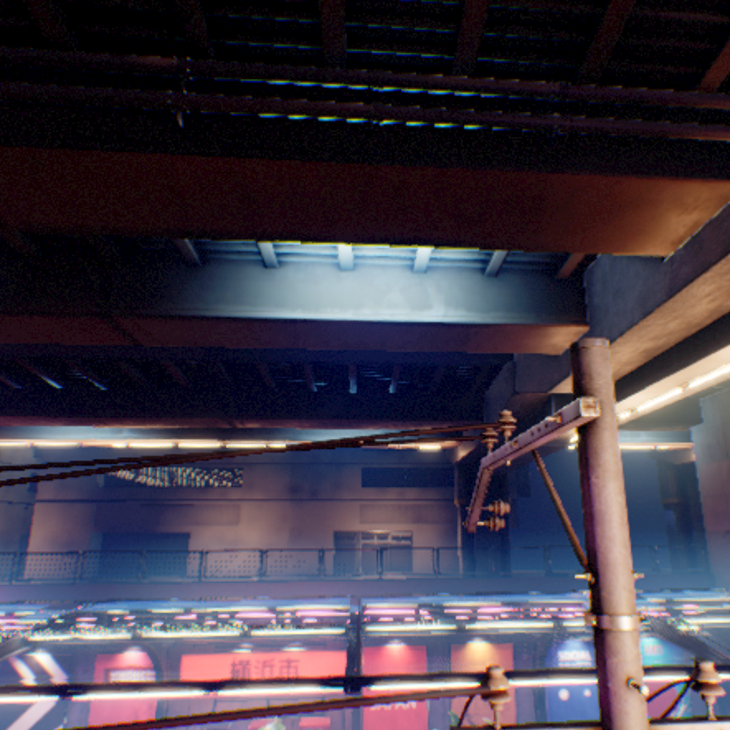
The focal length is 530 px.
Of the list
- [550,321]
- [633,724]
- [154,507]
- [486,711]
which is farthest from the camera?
[154,507]

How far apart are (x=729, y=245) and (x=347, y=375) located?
16.4 meters

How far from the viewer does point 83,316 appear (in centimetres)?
1277

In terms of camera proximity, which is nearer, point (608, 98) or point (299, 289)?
point (608, 98)

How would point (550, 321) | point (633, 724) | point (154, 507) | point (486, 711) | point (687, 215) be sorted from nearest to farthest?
point (633, 724) → point (687, 215) → point (550, 321) → point (486, 711) → point (154, 507)

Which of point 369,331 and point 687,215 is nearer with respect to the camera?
point 687,215

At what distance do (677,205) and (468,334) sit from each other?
19.6 feet

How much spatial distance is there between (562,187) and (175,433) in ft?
82.5

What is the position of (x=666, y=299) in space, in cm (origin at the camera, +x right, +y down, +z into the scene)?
(546, -117, 923)

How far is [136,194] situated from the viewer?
8.30m

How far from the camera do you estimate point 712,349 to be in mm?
9975

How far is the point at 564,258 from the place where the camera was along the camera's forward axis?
494 inches

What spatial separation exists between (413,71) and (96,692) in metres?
10.8

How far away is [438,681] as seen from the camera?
856cm

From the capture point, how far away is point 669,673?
8.56 metres

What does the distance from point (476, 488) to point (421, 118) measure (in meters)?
5.14

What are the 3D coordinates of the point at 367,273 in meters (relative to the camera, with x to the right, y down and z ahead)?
(0.11, -2.17, 12.98)

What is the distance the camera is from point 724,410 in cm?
2173

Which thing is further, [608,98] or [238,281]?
[238,281]

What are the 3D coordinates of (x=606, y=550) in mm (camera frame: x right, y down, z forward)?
(1165, 892, 2388)

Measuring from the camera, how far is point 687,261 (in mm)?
8650

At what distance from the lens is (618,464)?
2.53 m

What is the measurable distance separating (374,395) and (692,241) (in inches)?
638
